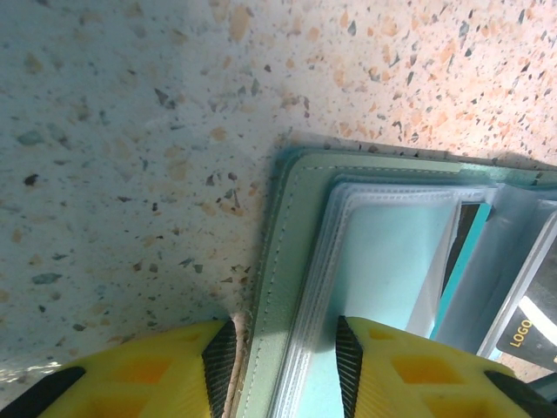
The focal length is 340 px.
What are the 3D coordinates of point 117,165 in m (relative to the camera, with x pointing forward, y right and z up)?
(0.061, -0.029, 0.008)

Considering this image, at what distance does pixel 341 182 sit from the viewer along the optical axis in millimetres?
79

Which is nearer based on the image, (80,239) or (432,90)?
(80,239)

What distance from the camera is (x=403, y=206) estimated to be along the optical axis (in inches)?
3.44

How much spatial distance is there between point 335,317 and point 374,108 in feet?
0.184

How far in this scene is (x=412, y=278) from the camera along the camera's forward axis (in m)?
0.101

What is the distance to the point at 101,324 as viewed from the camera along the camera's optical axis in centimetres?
7.4

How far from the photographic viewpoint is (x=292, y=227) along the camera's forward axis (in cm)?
8.1

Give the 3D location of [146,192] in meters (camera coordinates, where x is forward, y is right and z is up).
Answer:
(0.066, -0.026, 0.003)

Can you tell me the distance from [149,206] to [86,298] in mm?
24

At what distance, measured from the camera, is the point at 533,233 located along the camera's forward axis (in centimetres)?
11.1

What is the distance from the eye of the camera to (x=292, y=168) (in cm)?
7.5

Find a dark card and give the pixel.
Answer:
[531,334]

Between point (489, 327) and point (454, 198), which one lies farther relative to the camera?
point (489, 327)

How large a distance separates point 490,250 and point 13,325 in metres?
0.134

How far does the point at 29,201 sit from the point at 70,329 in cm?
3.0

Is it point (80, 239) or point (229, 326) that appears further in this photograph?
point (229, 326)

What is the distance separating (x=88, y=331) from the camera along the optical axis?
0.073 m
